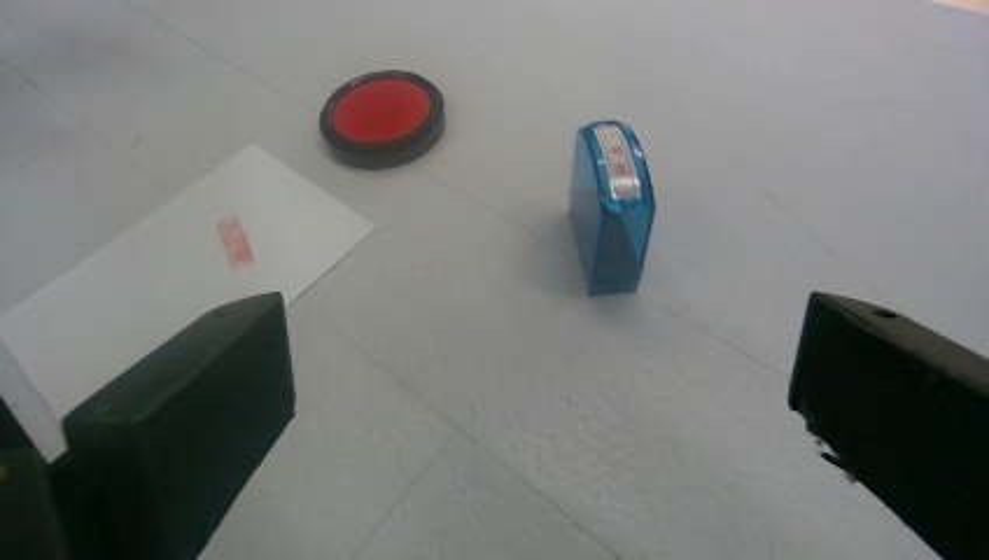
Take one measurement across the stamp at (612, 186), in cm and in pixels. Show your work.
Real span ≈ 6.9 cm
Endpoints: (612, 122), (612, 292)
Span in pixels = 292 − 122 = 170 px
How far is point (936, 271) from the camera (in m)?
0.214
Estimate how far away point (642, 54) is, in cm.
30.9
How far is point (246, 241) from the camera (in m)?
0.251
